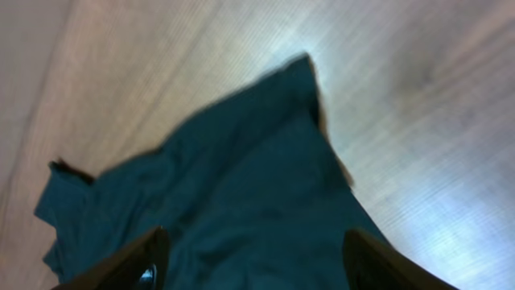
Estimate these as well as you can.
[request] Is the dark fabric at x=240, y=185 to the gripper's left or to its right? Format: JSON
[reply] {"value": "left"}
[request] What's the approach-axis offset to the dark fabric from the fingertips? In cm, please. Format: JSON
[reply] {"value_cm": 20.7}
